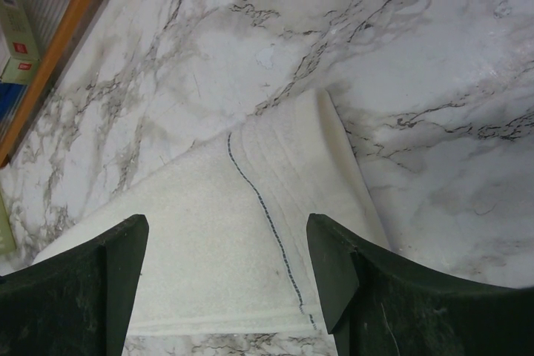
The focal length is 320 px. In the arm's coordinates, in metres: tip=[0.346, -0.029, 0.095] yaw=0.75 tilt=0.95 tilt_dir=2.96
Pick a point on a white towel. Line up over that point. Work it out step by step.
White towel: at (225, 203)
Spot straight below the gripper: (301, 195)
Gap right in the image ~ -0.074 m
Gap up in the image ~ -0.020 m
Image right, in the arm's axes = (cos(yaw), sin(yaw)) = (cos(0.75), sin(0.75)) = (0.732, 0.682)
Image up, in the arm's axes = (-sin(yaw), cos(yaw)) = (-0.682, 0.732)
Move = gap right * image right + gap up * image up = -0.074 * (0.732, 0.682) + (-0.020) * (-0.682, 0.732) = (-0.041, -0.065) m
Target = tip + move = (0.346, -0.029) + (-0.041, -0.065) = (0.305, -0.094) m
Length of the move = sqrt((-0.041)**2 + (-0.065)**2) = 0.077 m
Lined up before the move (within 0.02 m)? 0.077 >= 0.02, so no
